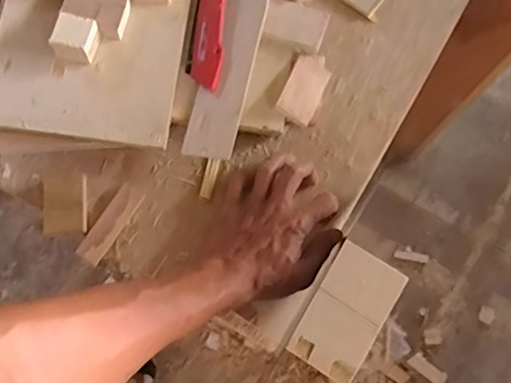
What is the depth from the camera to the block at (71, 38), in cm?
53.7
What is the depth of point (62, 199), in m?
0.528
